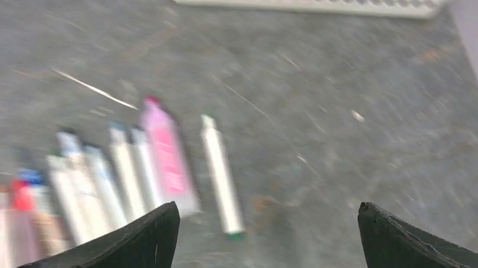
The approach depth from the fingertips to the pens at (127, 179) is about 7 centimetres.
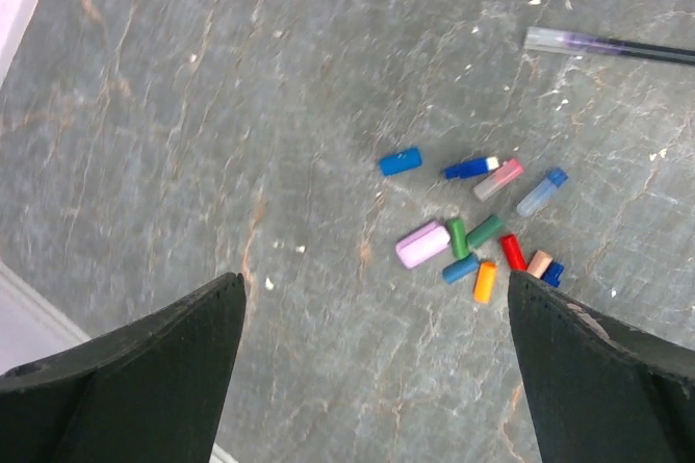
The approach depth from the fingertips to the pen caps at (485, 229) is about 14 centimetres.
